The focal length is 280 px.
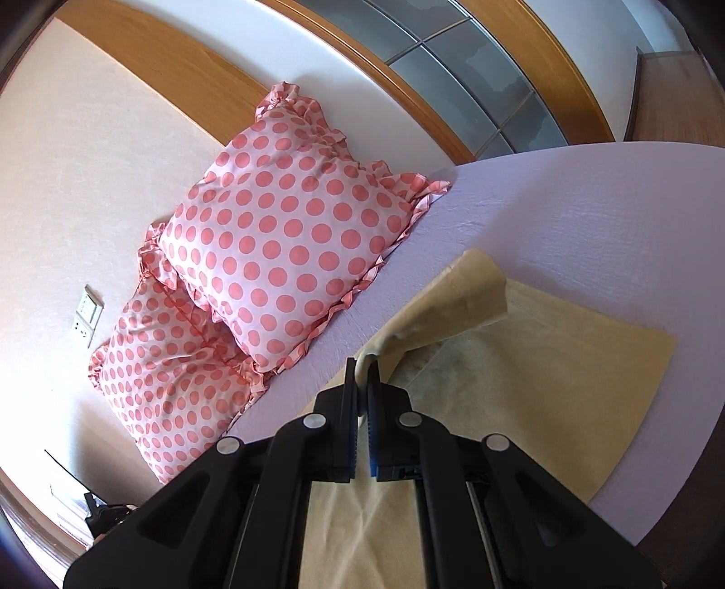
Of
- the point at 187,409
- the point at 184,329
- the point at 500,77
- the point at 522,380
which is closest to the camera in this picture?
the point at 522,380

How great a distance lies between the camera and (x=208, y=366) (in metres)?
0.527

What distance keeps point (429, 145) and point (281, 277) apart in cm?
49.9

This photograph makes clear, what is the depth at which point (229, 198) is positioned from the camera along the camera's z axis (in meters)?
0.410

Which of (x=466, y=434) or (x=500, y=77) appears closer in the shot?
(x=466, y=434)

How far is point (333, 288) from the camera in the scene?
0.418 meters

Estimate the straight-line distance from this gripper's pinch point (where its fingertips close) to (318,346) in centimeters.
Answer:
28.7

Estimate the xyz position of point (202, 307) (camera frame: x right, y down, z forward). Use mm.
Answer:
(-339, 27, 526)

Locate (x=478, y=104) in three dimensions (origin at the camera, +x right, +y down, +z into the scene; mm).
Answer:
(506, -830, 933)

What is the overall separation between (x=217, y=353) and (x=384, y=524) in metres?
0.540

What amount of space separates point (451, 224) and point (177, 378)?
1.958 feet

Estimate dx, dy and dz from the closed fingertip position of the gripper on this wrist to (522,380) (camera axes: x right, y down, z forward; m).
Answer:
(0.093, 0.013, 0.009)

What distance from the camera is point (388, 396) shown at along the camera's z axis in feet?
0.308

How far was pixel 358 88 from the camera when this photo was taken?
1.739 feet

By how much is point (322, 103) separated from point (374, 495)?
26.97 inches

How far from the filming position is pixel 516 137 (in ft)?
3.332

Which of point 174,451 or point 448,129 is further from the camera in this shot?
point 448,129

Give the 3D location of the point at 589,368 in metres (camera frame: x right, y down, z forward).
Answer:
(0.120, 0.039, 0.107)

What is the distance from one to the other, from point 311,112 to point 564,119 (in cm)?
138.7

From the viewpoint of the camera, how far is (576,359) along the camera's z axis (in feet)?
0.384

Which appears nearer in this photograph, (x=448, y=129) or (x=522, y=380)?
(x=522, y=380)

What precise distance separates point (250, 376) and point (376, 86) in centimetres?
70.5

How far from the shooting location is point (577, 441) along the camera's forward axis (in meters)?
0.089

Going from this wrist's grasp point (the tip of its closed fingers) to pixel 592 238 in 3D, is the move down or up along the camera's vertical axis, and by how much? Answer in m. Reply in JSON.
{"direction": "up", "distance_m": 0.078}

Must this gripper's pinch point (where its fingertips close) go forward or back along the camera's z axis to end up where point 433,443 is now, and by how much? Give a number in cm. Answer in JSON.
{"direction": "back", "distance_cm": 6.3}

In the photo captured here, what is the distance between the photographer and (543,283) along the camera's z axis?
0.557 feet

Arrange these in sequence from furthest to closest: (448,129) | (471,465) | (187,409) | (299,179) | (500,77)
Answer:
(500,77)
(448,129)
(187,409)
(299,179)
(471,465)
